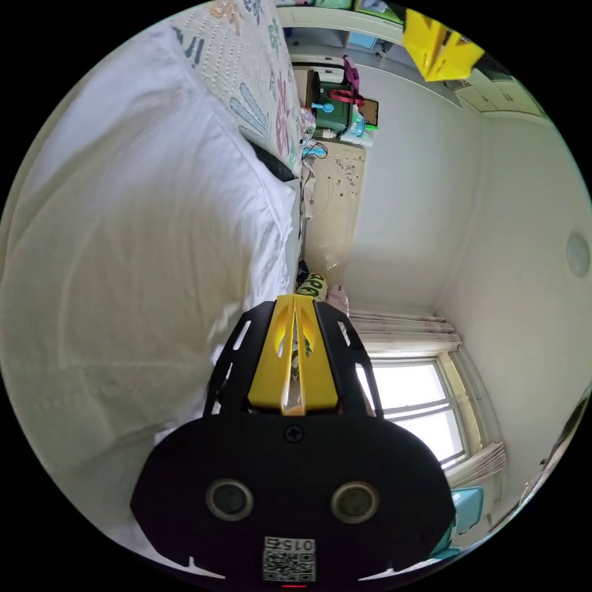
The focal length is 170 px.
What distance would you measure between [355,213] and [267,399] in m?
2.178

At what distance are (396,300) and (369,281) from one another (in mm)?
643

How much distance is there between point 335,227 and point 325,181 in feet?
1.773

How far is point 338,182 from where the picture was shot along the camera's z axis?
1550 millimetres

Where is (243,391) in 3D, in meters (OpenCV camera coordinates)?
(-0.019, 0.035, 0.062)

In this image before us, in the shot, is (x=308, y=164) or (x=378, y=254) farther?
(x=378, y=254)

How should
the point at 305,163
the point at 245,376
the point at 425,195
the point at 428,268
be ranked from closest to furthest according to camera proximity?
the point at 245,376
the point at 305,163
the point at 425,195
the point at 428,268

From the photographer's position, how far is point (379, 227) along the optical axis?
1.884 meters

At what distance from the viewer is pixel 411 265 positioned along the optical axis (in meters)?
2.126

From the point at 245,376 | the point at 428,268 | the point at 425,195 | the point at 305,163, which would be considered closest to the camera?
the point at 245,376

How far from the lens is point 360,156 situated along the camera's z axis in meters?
1.374

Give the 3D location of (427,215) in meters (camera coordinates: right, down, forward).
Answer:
(1.748, -1.122, 1.686)

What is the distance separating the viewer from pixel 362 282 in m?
2.363

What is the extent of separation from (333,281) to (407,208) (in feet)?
4.517

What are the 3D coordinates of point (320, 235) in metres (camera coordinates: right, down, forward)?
(0.333, -0.791, 1.952)

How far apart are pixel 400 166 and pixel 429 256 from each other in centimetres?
132.7

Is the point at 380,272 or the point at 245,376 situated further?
the point at 380,272

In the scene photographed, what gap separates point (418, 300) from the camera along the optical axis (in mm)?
2486

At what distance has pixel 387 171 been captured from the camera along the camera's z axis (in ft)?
4.796

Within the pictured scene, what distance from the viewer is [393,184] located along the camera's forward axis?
154.4cm

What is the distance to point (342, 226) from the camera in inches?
74.58

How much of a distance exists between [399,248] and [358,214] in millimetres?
741

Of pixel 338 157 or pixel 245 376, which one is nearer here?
pixel 245 376
